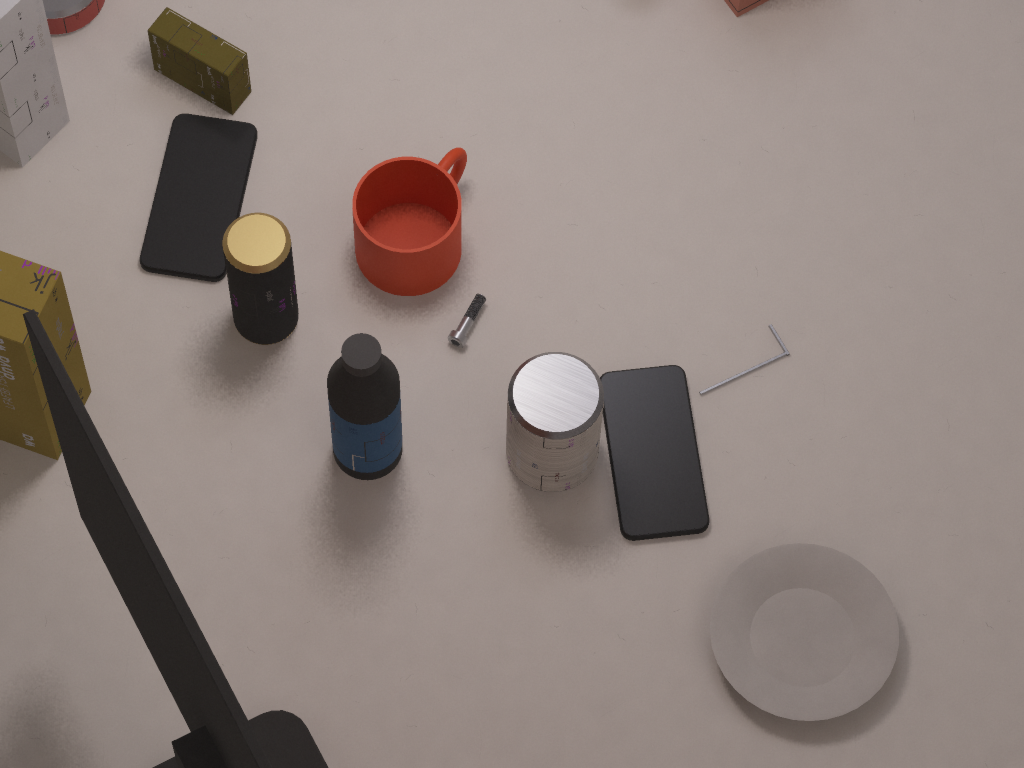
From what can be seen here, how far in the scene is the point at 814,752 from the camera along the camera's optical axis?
234.7 centimetres

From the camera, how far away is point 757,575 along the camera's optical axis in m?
2.394

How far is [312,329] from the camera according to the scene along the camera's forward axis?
8.184 ft

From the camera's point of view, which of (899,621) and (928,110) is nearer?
(899,621)

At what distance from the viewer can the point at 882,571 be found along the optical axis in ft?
7.911

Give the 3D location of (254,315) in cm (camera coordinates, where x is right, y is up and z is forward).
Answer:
(-20.4, 5.4, 243.7)

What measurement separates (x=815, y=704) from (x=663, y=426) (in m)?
0.260

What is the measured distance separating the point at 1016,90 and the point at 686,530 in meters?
0.501

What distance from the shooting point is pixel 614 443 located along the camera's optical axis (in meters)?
2.446

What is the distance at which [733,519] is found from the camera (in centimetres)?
242.8

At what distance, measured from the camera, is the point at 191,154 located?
2553 mm

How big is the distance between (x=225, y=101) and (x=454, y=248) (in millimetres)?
245

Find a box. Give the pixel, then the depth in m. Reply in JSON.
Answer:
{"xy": [199, 60], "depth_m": 2.528}

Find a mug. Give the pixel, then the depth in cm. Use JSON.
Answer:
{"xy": [409, 223], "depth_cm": 253.3}

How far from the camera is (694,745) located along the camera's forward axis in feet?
7.702

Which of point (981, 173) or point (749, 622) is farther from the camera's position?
point (981, 173)

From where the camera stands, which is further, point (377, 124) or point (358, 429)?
point (377, 124)

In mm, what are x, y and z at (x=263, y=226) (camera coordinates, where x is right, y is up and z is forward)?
(-193, 122, 2383)

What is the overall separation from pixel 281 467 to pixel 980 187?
0.629 m
